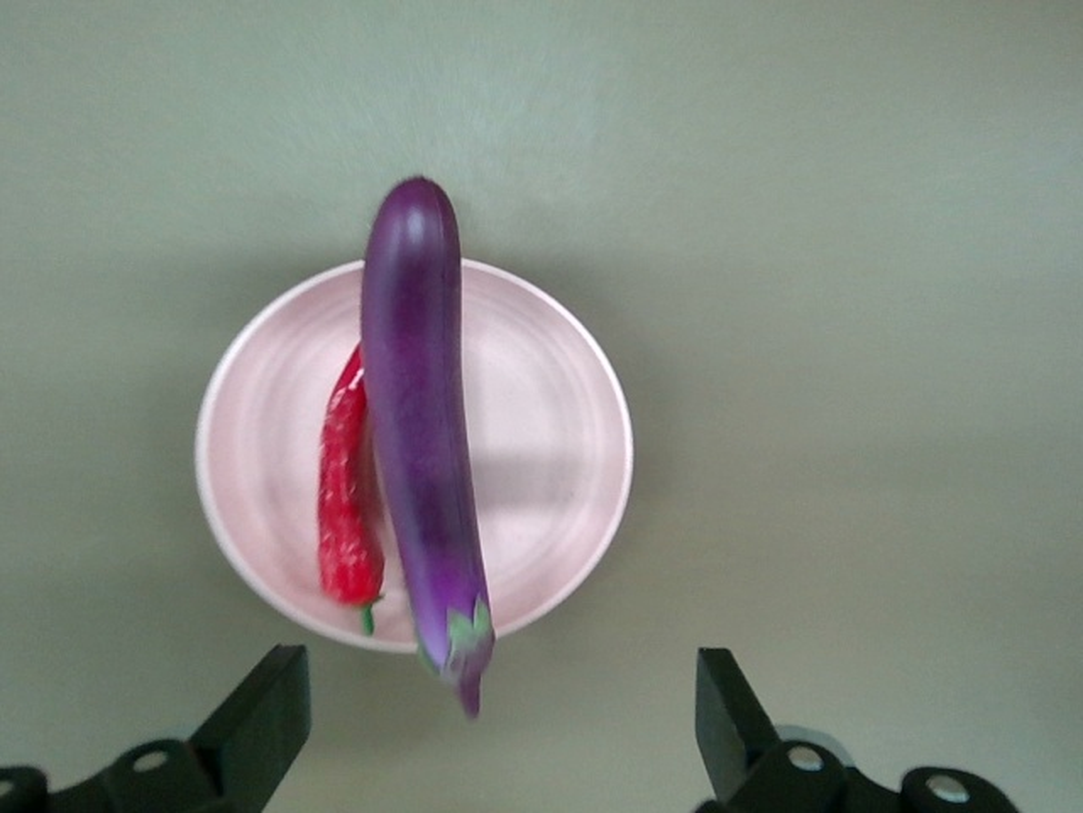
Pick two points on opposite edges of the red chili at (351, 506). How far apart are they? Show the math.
True size ~ 12.3 cm
Edges: (351, 354), (351, 603)
Size in pixels = 603 - 354 = 249 px
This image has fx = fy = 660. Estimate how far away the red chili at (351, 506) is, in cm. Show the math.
Depth = focal length * true size / size in pixels = 660 * 12.3 / 249 = 32.6 cm
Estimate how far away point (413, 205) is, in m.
0.208
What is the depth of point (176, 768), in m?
0.101
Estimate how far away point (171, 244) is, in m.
0.288
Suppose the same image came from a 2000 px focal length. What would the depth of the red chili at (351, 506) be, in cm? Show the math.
Depth = focal length * true size / size in pixels = 2000 * 12.3 / 249 = 98.8 cm
